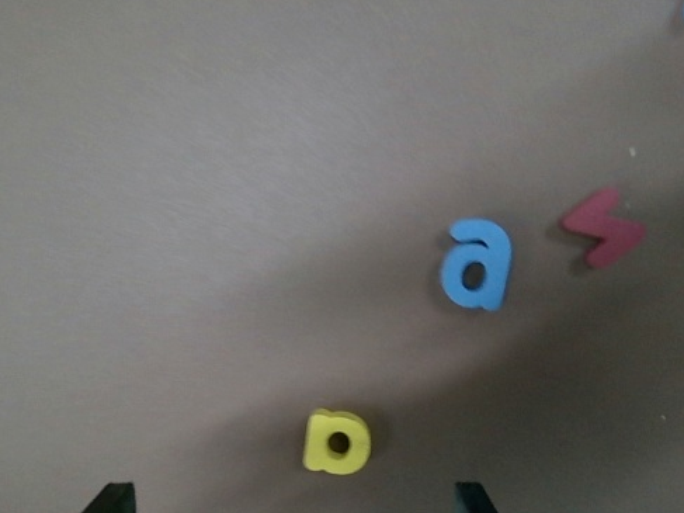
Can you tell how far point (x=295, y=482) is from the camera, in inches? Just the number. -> 8.7
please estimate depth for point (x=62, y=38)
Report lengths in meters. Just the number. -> 0.210
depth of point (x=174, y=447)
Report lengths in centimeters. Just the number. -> 22.1
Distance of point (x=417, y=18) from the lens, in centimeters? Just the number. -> 20.6
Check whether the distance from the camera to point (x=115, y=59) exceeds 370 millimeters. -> Nope.
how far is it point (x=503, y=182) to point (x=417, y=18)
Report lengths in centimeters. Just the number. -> 6.8
